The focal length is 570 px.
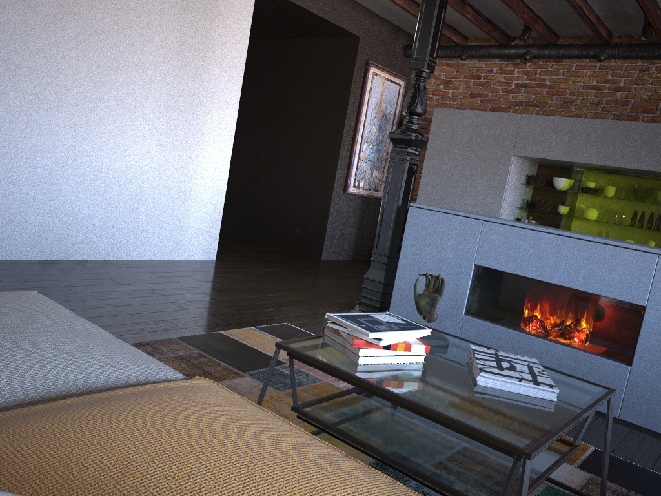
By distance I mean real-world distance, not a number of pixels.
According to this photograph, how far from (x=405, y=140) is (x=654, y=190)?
2689 mm

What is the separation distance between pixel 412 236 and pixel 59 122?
2.49m

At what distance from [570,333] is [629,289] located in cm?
36

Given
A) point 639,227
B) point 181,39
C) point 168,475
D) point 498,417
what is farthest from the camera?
point 639,227

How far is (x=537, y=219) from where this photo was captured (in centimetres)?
598

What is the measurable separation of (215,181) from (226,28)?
1269mm

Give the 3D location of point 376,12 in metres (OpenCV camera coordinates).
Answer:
(0.49, -2.57, 6.16)

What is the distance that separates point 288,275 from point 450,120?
2.36m

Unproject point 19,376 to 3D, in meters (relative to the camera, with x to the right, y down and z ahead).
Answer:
(-0.67, 0.27, 1.23)

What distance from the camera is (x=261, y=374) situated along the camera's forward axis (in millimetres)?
2505

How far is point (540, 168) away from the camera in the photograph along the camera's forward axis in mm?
5969

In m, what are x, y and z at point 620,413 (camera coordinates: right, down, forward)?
(1.39, 0.77, 2.75)

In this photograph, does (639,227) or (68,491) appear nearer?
(68,491)

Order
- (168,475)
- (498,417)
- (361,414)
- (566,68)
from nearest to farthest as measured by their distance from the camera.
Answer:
(168,475) → (498,417) → (361,414) → (566,68)

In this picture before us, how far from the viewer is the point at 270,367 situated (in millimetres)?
1666

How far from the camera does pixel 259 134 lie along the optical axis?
6988mm

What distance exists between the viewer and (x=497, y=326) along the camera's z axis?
3.13 m

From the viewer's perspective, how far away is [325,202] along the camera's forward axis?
6339mm

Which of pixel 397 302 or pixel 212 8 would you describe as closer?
pixel 397 302

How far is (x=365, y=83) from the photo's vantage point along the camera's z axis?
6227mm

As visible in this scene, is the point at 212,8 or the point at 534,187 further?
the point at 534,187

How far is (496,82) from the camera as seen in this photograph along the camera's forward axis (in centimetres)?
628

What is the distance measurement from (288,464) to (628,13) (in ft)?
17.5
